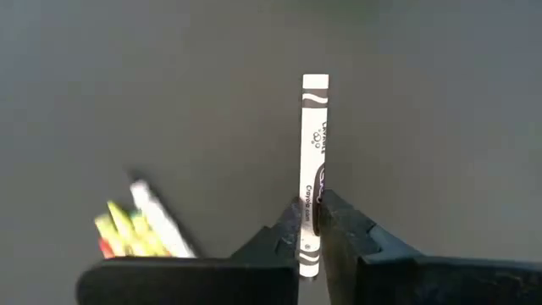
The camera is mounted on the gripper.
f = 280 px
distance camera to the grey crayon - 3.6 in
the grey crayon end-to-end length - 2.7 in
